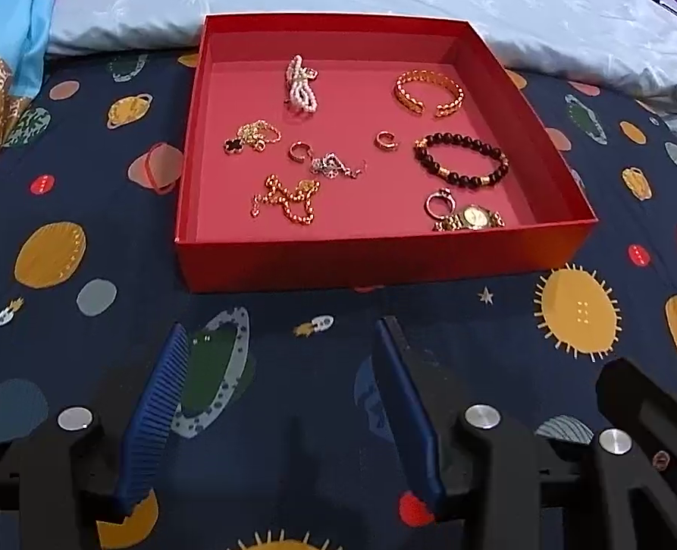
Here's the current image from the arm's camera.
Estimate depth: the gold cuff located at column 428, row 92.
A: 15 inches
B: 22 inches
A: 15 inches
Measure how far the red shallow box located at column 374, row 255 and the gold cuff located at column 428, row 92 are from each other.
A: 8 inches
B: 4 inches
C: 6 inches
A: 8 inches
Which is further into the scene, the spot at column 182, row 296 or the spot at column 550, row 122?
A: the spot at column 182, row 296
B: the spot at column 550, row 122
B: the spot at column 550, row 122
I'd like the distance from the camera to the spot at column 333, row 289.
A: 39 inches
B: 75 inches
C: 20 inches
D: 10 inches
D: 10 inches
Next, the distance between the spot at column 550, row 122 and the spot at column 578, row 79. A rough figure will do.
4 inches
